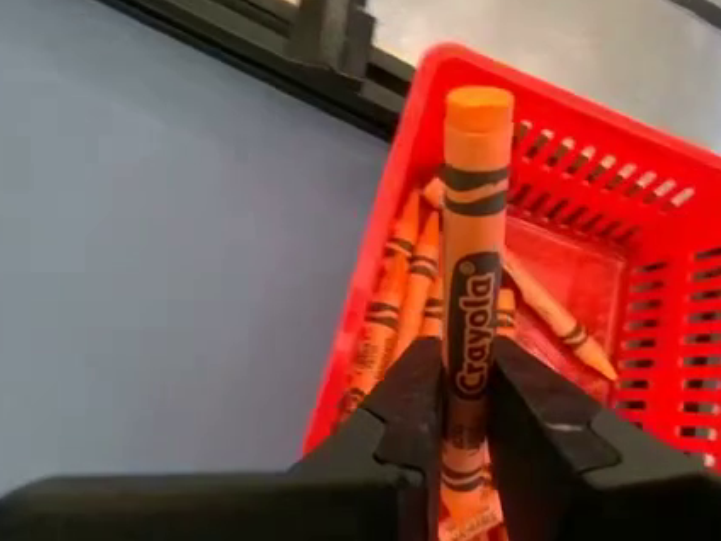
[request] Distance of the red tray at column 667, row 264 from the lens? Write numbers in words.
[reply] Eighteen centimetres.
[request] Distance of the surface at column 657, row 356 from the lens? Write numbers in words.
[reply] Seventeen centimetres.
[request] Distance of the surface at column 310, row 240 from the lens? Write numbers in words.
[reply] Eighteen centimetres.
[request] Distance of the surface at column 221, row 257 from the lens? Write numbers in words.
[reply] Eighteen centimetres.
